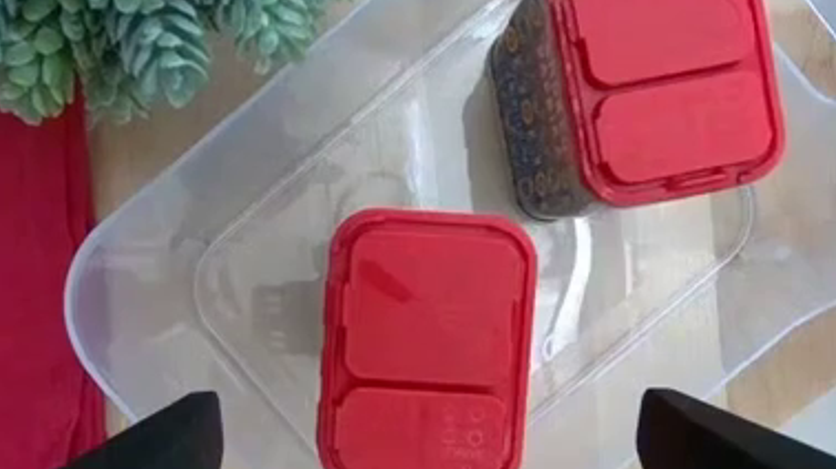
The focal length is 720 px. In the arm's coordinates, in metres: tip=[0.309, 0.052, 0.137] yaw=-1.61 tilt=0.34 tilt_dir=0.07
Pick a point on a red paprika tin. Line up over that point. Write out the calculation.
Red paprika tin: pixel (427, 301)
Spot straight below the gripper: (420, 369)
Gap right in the picture ≈ 0.001 m
Gap up in the picture ≈ 0.015 m
Picture right, in the arm's axes = (cos(yaw), sin(yaw)) = (cos(-1.61), sin(-1.61)) = (-0.039, -0.999)
Picture up, in the arm's axes = (-sin(yaw), cos(yaw)) = (0.999, -0.039)
Move = gap right × picture right + gap up × picture up = 0.001 × (-0.039, -0.999) + 0.015 × (0.999, -0.039) = (0.015, -0.002) m
Goal = tip + move = (0.309, 0.052) + (0.015, -0.002) = (0.324, 0.050) m
Distance to move = √(0.015² + (-0.002)²) = 0.015 m
Lined up already (within 0.02 m)? 0.015 < 0.02, so yes
